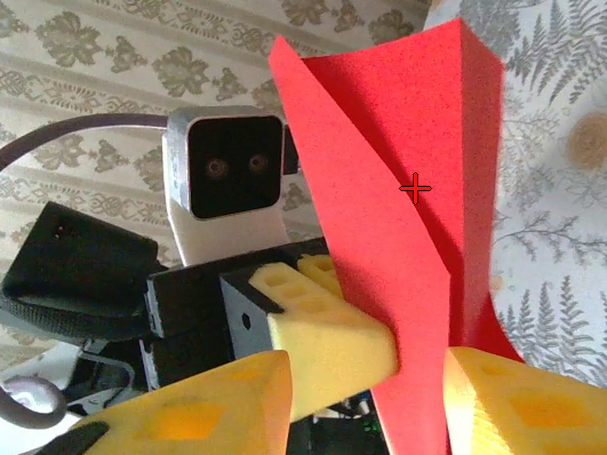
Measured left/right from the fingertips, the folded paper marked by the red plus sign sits 1.4 cm to the right.
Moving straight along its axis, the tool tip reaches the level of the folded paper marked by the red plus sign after 4.7 cm.
